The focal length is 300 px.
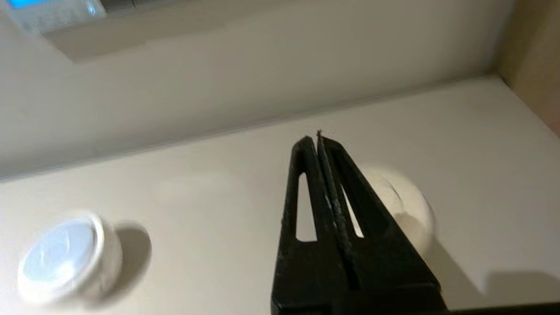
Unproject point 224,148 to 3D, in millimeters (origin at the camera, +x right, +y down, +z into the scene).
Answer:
(-72, -11, 394)

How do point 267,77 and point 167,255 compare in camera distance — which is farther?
point 267,77

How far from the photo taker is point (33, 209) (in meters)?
0.386

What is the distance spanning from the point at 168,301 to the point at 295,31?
0.336 m

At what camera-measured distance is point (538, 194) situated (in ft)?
0.908

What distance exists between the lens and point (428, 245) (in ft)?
0.865

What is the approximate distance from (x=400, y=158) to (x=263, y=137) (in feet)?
0.552

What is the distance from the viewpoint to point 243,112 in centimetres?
46.1

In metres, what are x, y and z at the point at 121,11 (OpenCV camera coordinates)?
(-0.187, -0.172, 0.354)

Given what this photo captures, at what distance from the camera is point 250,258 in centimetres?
29.0

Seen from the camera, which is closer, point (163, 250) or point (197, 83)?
point (163, 250)

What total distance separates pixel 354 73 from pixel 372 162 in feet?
0.525

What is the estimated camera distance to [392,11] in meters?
0.373

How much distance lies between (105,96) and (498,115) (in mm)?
514

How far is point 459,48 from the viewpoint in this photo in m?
0.415

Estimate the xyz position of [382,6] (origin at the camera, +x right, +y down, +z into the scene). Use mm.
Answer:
(124, -183, 368)

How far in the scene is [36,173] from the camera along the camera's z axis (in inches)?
17.20

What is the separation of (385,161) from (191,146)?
24.7 centimetres

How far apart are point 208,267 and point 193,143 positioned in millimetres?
180

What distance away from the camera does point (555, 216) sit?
0.262m
